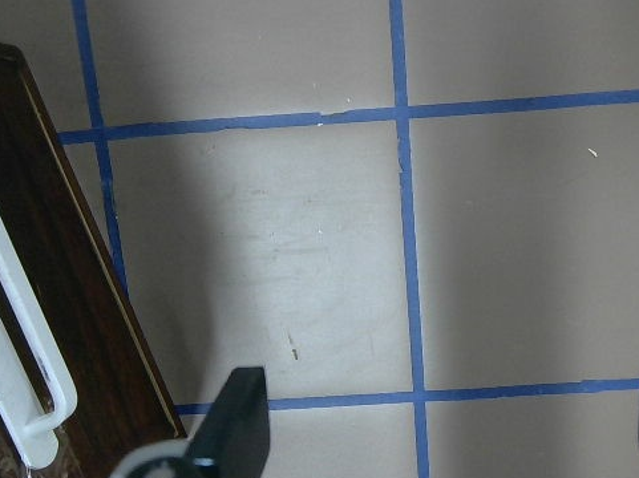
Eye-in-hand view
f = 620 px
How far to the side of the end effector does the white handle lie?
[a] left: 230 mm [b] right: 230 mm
[a]
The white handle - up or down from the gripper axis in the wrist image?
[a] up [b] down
[b]
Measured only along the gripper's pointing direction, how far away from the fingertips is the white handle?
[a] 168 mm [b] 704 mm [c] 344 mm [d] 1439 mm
[a]
